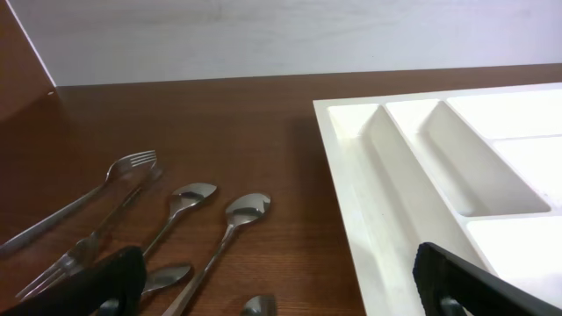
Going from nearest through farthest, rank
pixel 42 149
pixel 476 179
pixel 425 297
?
pixel 425 297 → pixel 476 179 → pixel 42 149

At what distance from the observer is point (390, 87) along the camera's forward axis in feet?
1.763

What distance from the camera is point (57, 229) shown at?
314 mm

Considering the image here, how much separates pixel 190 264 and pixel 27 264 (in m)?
0.168

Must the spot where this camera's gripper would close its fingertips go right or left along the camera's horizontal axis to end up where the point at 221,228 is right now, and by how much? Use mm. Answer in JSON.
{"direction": "left", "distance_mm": 63}

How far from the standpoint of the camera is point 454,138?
14.05 inches

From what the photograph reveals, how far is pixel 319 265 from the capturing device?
10.23 inches

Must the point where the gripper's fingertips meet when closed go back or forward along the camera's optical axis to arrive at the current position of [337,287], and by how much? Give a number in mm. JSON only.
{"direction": "forward", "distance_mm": 147}

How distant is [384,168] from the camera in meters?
0.355

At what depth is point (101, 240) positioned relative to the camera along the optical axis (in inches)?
11.73

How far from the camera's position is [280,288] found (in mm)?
246

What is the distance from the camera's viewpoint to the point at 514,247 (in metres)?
0.236

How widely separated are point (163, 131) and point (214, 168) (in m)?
0.145

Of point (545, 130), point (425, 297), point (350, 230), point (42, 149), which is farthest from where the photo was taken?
point (42, 149)

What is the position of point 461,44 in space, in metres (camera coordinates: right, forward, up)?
(0.356, 0.560, 0.227)

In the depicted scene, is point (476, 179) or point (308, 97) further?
point (308, 97)

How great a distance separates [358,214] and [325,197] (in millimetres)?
87

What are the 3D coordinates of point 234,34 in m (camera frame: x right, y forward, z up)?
(-0.096, 0.564, 0.246)

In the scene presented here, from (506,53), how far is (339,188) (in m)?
0.553

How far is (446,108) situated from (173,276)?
382 mm

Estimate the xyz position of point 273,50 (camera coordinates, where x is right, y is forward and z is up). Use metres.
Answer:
(-0.018, 0.582, 0.221)

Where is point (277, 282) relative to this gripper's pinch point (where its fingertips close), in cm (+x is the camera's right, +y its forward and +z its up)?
(-0.4, 15.5, -7.5)

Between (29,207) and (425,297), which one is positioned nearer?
(425,297)

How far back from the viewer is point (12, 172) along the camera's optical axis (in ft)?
1.324

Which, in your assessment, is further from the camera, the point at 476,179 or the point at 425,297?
the point at 476,179

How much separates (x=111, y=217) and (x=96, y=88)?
42.9 cm

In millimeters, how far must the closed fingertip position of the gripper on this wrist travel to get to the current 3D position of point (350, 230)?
147
